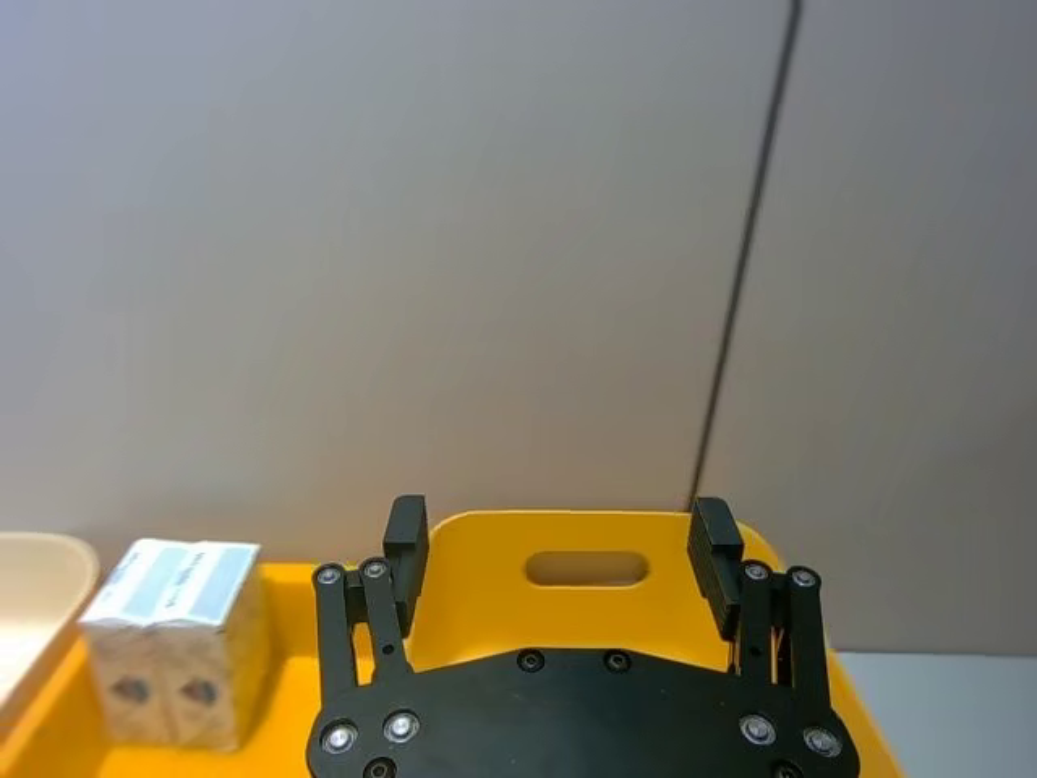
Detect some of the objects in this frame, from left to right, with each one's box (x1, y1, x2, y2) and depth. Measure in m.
yellow plastic tray: [0, 511, 901, 778], 0.411 m
beige plastic bowl: [0, 533, 99, 733], 0.407 m

